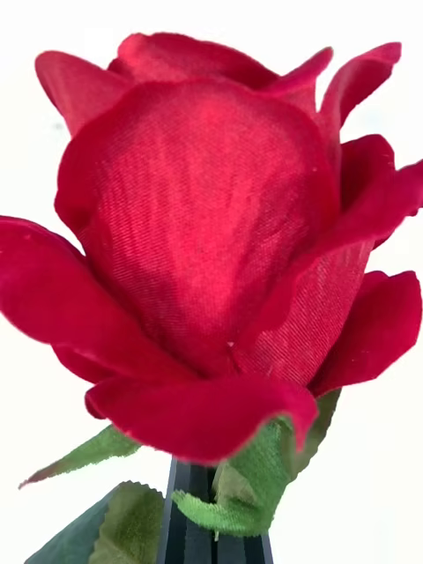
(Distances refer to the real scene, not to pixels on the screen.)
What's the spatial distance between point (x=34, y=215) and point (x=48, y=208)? As the crow flies, point (x=34, y=215) to point (x=48, y=208) is 1.1 centimeters.
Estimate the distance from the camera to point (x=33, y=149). The range from the camera to point (x=33, y=149) is 24.3 centimeters.
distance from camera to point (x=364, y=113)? Point (x=364, y=113) lies at roughly 24.6 centimeters from the camera.
